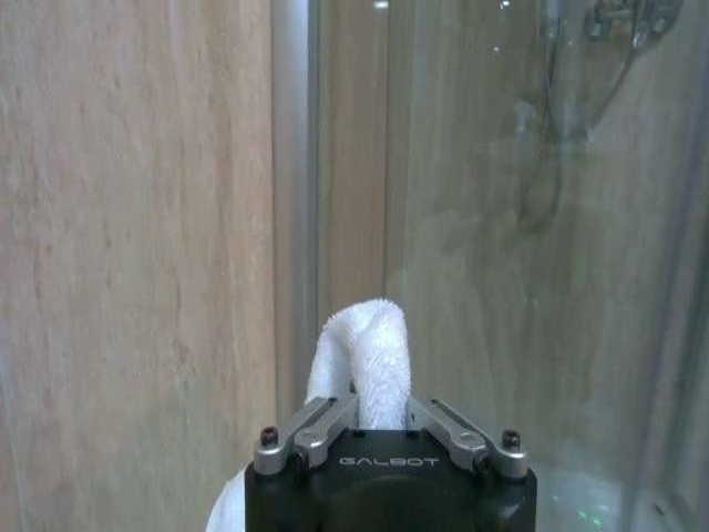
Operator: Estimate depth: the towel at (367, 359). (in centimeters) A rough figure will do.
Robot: Depth: 19 cm.
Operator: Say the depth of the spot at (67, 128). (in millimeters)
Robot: It's 204 mm away.
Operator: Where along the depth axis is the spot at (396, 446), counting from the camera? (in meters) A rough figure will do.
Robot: It's 0.14 m away.
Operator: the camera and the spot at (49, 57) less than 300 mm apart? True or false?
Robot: true
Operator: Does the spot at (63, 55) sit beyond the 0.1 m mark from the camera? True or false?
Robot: true
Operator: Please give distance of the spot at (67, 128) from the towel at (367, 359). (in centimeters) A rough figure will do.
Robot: approx 20 cm
